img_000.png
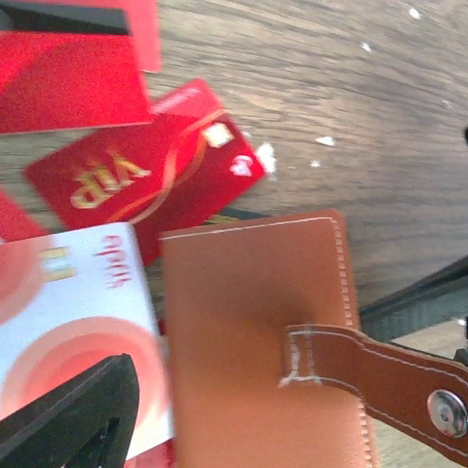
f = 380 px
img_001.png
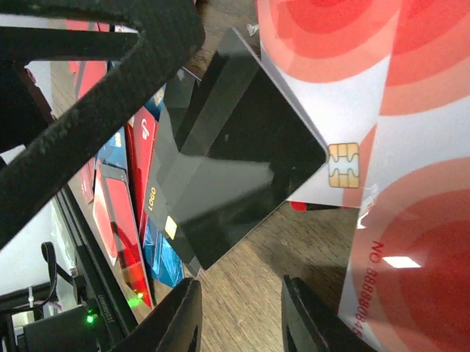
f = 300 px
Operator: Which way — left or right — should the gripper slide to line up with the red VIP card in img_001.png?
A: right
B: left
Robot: B
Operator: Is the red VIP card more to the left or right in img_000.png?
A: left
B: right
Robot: A
